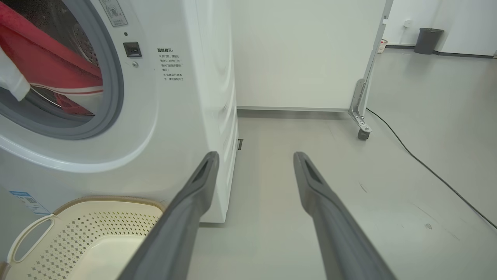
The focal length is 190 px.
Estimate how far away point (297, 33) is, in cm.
73.4
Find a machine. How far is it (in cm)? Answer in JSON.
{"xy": [186, 116], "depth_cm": 31.7}
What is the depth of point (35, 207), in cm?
49.4
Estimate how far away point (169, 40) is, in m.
0.248
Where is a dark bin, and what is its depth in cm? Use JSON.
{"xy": [427, 39], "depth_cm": 204.3}
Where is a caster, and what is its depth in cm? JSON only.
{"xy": [360, 132], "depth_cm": 85.2}
